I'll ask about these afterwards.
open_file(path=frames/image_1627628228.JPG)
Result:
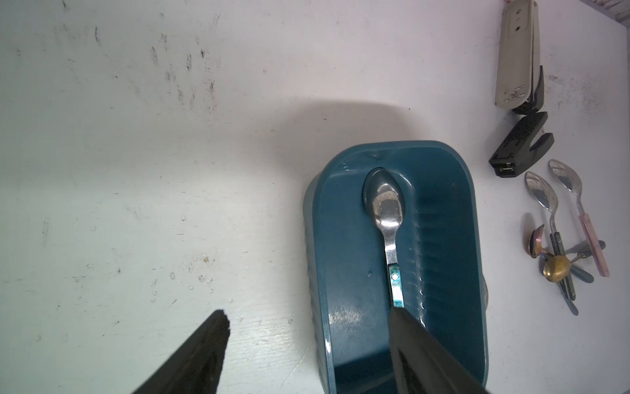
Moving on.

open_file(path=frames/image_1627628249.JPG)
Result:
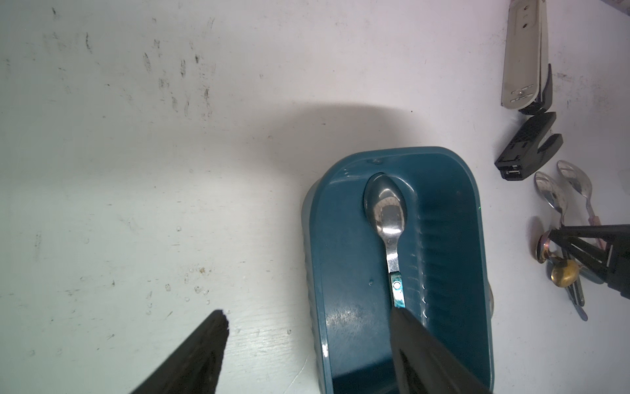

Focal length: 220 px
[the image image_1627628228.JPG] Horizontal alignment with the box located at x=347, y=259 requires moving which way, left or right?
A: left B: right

B

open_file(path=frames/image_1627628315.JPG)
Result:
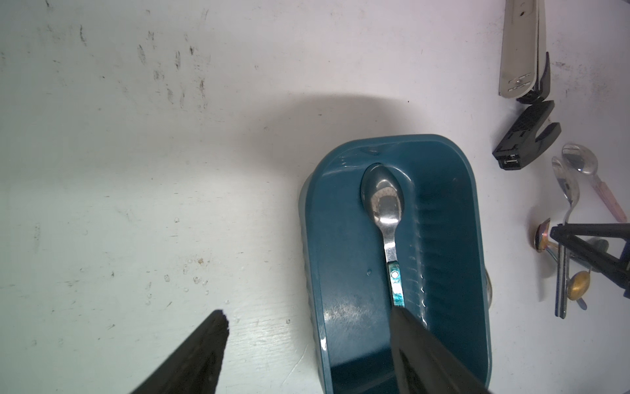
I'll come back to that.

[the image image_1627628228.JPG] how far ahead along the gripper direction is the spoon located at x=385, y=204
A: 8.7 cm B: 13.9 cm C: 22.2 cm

B

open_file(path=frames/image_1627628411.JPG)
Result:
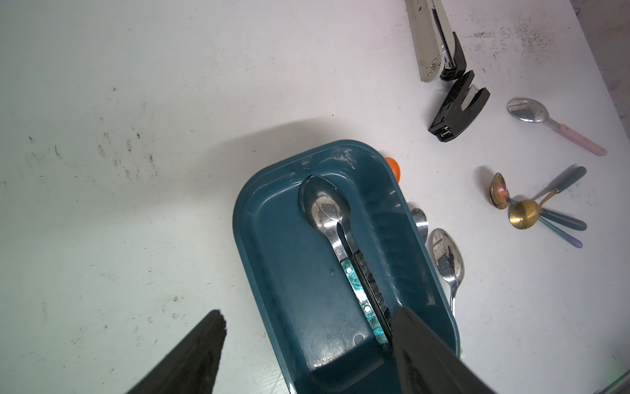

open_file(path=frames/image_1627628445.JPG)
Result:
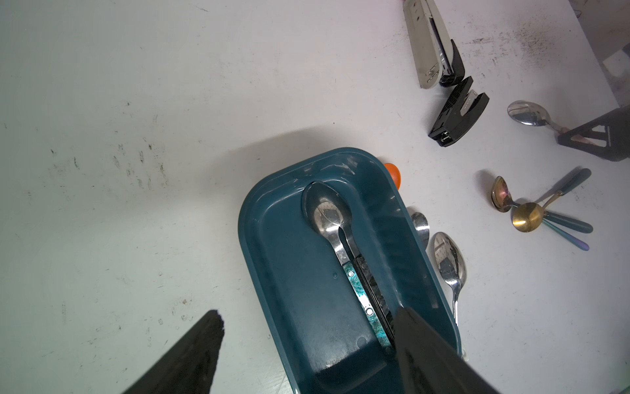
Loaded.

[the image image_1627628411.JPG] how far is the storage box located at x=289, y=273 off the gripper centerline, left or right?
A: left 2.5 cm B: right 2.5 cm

A

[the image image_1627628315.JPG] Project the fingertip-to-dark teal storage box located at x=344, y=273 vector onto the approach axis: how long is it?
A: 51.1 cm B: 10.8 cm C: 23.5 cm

B

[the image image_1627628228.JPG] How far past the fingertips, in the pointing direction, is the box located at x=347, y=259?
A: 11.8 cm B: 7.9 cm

A

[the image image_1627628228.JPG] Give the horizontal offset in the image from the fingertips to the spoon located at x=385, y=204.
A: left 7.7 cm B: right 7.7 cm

B

